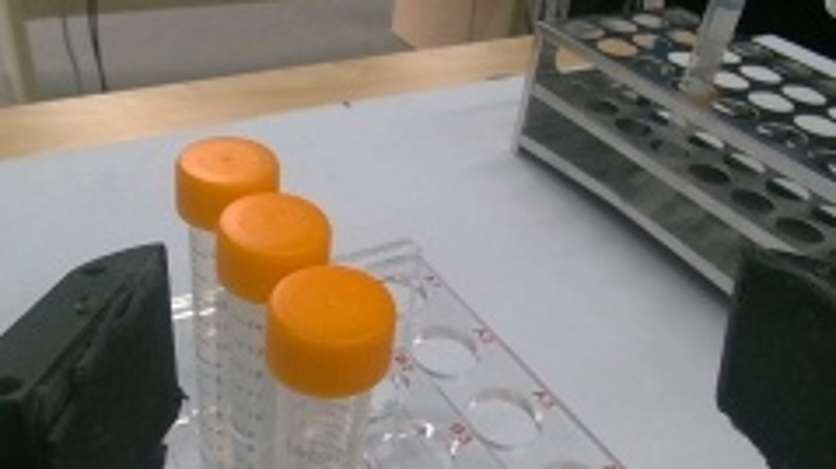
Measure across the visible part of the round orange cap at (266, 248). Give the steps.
True span: about 1.9 cm
Endpoints: (218, 248), (327, 248)
Span in the image = 327 - 218 = 109 px
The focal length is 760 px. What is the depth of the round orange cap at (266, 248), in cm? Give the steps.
Distance from the camera = focal length * true span / span in the image = 760 * 1.9 / 109 = 13.2 cm
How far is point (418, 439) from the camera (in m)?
0.167
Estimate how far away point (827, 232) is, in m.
0.295
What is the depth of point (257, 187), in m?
0.149
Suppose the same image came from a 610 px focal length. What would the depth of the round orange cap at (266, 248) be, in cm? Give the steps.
Distance from the camera = focal length * true span / span in the image = 610 * 1.9 / 109 = 10.6 cm
